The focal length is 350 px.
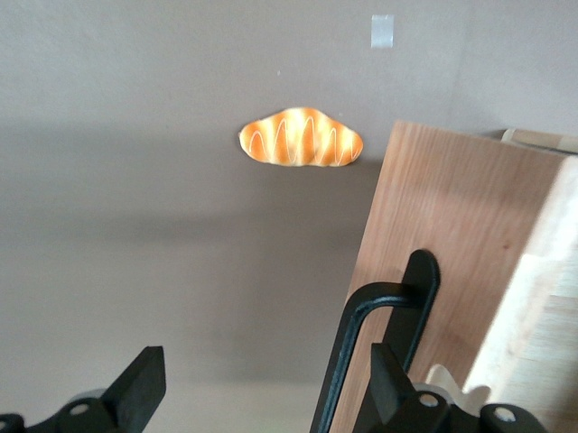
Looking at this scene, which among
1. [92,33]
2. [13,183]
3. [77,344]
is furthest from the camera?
[77,344]

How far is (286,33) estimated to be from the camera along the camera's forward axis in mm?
360

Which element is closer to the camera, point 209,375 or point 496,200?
point 496,200

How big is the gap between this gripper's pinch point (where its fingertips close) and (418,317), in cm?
7.7

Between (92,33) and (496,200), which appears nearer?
(496,200)

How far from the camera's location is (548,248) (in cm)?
12.4

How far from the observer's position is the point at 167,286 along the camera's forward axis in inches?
17.46

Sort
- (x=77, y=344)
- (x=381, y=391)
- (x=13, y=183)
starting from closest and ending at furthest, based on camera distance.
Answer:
(x=381, y=391)
(x=13, y=183)
(x=77, y=344)

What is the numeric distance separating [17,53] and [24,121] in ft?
0.211

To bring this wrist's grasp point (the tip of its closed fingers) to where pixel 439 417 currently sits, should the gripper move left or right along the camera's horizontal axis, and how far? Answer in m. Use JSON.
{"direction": "right", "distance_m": 0.052}

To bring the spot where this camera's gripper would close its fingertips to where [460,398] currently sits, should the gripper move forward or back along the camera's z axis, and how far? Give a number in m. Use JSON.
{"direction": "back", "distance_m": 0.018}

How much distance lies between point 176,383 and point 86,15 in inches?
18.15

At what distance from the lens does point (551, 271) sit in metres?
0.128

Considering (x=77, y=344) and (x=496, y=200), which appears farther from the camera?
(x=77, y=344)

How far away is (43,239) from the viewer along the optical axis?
1.339ft

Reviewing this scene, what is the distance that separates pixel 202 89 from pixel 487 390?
355 millimetres

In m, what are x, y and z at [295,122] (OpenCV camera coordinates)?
(0.004, -0.102, 0.360)

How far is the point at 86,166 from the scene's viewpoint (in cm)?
38.5

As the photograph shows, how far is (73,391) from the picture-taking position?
19.07 inches

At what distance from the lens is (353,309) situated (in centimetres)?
18.0

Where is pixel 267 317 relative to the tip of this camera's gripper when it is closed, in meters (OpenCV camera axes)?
(-0.020, 0.078, 0.309)

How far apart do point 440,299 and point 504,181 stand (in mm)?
62

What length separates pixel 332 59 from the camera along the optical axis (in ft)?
1.222

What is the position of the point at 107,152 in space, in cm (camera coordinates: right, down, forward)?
(-20.2, -7.6, 38.2)

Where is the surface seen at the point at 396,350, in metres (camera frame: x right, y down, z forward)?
(0.057, 0.070, 0.189)

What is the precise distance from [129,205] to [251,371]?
0.284 meters

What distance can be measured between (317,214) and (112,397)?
337mm
